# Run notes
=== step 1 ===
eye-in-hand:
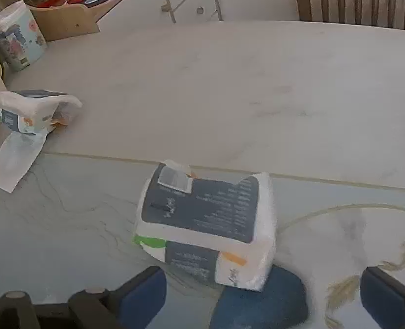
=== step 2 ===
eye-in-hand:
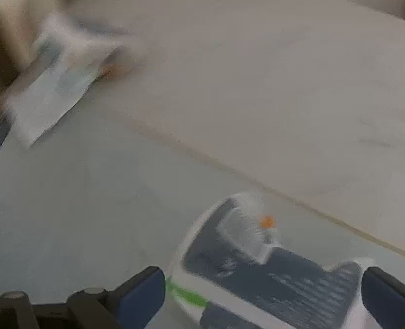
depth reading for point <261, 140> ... 30.5 centimeters
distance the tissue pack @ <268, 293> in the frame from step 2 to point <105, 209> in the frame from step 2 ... 16.4 centimeters
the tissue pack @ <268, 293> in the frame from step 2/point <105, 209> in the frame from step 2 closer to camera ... the tissue pack @ <268, 293> in the frame from step 2
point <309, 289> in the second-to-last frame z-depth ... 25.7 centimeters
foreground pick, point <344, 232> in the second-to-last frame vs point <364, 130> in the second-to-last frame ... point <344, 232> in the second-to-last frame
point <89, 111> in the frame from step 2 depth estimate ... 37.4 centimeters
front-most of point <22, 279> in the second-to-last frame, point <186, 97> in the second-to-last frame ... point <22, 279> in the second-to-last frame
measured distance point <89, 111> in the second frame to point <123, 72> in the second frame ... 6.1 centimeters
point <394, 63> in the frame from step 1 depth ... 40.7 centimeters
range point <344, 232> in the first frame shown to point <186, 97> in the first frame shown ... 26.4 centimeters
